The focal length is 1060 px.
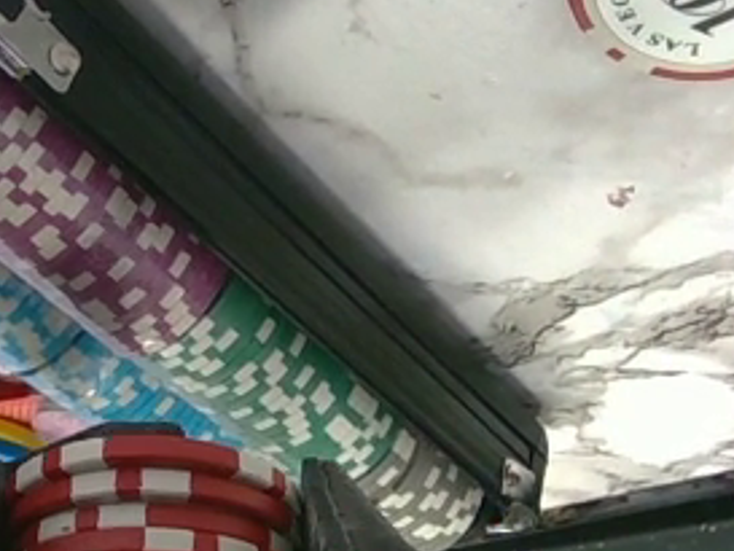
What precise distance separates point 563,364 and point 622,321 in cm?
2.8

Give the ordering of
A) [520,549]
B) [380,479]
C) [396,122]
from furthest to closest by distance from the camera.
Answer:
[520,549] > [380,479] > [396,122]

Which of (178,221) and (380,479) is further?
(380,479)

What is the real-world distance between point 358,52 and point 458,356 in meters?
0.098

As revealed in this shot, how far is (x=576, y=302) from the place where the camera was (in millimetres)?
262

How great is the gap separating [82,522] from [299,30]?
4.58 inches

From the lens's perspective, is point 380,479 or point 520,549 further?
point 520,549

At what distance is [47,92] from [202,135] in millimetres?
38

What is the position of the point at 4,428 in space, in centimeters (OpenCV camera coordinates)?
(-12.3, 5.2, 34.3)

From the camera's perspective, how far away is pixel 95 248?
209mm

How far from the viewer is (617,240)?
23.9 centimetres

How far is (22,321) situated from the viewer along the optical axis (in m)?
0.244

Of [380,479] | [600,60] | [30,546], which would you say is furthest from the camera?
[380,479]

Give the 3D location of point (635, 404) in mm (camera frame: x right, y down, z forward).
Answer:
(71, 35, 296)

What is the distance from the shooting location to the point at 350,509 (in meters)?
0.116

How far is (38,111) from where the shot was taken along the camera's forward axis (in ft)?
0.641

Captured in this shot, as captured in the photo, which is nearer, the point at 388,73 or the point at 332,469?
the point at 332,469

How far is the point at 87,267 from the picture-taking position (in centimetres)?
21.1

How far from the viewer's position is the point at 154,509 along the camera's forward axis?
123 mm

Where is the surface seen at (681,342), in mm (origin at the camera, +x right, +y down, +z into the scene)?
(74, 17, 266)

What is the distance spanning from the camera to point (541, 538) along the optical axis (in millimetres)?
401

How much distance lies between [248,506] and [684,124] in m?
0.121

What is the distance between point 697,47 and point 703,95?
1.8 cm
